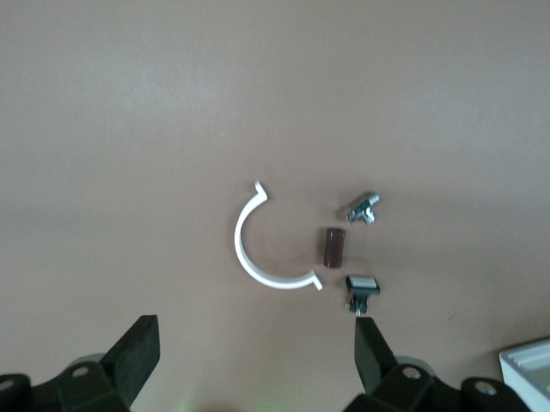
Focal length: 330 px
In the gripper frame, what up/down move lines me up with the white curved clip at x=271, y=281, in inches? Down: 3.4 inches.
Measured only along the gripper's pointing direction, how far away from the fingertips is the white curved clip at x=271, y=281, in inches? 14.5 inches.
